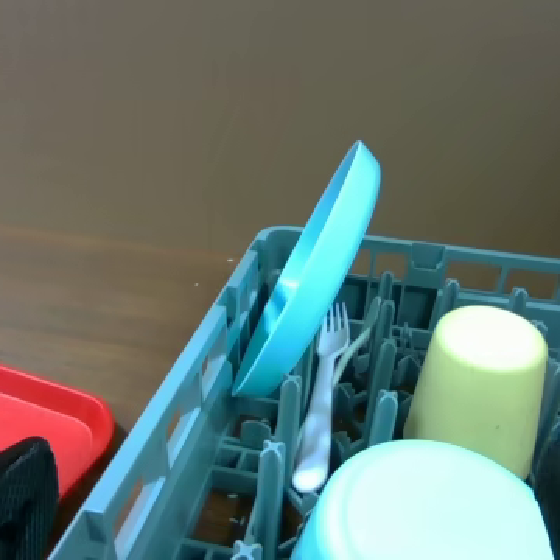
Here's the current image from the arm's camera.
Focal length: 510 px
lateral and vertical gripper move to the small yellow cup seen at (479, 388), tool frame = 9 cm right and 8 cm down
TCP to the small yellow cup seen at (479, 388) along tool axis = 13 cm
